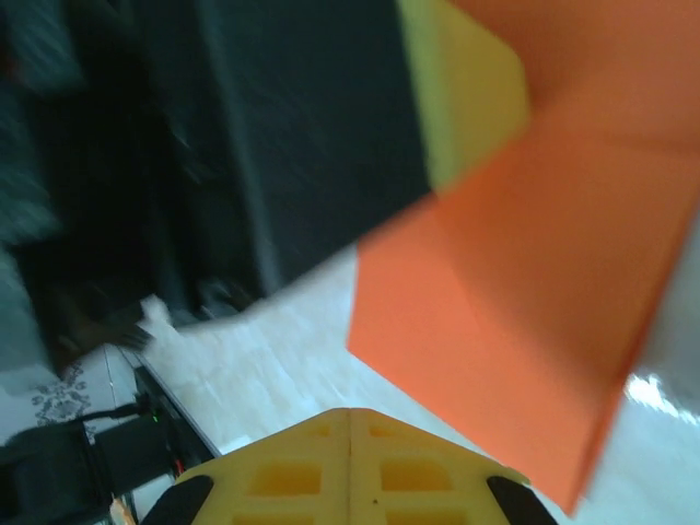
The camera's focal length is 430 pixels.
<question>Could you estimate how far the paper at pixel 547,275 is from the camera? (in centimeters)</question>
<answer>10.9 cm</answer>
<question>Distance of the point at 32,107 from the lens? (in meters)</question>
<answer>0.056 m</answer>
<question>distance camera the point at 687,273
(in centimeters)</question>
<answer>8.7 cm</answer>
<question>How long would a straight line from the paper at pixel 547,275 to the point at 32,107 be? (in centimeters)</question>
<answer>10.9 cm</answer>
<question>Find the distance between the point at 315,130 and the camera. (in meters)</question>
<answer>0.068 m</answer>
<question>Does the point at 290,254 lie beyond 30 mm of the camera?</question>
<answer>Yep</answer>
